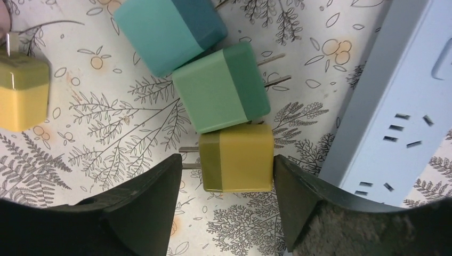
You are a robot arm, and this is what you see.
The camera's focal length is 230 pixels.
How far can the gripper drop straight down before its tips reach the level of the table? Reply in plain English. The drop is 17 mm.
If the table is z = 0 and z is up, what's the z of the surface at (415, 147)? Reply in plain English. It's 29 mm up.
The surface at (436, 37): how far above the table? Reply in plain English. Its height is 31 mm.
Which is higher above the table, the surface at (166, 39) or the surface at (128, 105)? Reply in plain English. The surface at (166, 39) is higher.
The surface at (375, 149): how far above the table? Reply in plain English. It's 32 mm up.
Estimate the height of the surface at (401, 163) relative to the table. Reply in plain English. It's 29 mm up.
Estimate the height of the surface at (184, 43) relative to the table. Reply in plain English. It's 27 mm up.
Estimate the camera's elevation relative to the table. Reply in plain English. It's 147 mm up.
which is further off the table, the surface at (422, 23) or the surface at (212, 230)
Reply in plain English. The surface at (422, 23) is higher.
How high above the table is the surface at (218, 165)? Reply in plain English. Its height is 32 mm.
